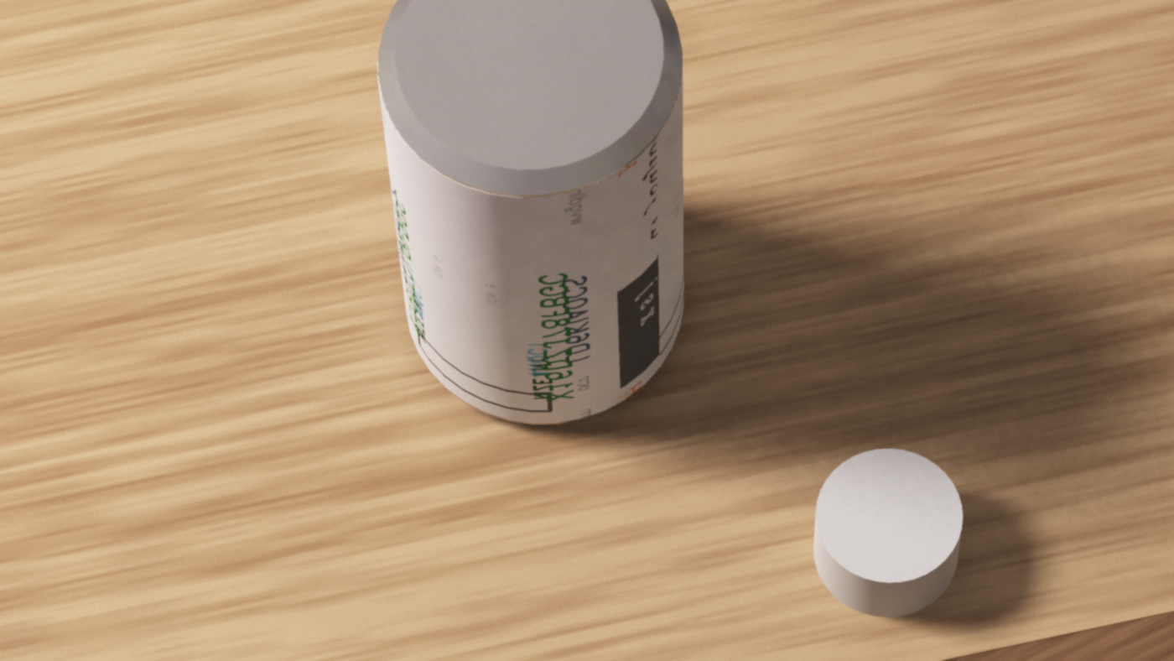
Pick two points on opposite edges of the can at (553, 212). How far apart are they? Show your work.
Real size ≈ 6.5 cm
Endpoints: (394, 212), (683, 212)
Size in pixels = 683 − 394 = 289 px
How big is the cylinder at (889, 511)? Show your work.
Real size ≈ 3.9 cm
Endpoints: (879, 616), (895, 449)
Size in pixels = √((895 − 879)² + (616 − 449)²) = 168 px
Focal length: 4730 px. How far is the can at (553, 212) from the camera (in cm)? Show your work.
Depth = focal length × real size / size in pixels = 4730 × 6.5 / 289 = 106.4 cm
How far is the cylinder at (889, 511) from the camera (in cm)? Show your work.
Depth = focal length × real size / size in pixels = 4730 × 3.9 / 168 = 109.8 cm
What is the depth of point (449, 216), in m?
1.03
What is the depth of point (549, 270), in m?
1.04
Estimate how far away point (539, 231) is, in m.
1.02
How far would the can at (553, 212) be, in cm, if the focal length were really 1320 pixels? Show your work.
Depth = focal length × real size / size in pixels = 1320 × 6.5 / 289 = 29.7 cm
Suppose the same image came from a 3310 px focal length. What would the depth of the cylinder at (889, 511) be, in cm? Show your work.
Depth = focal length × real size / size in pixels = 3310 × 3.9 / 168 = 76.8 cm
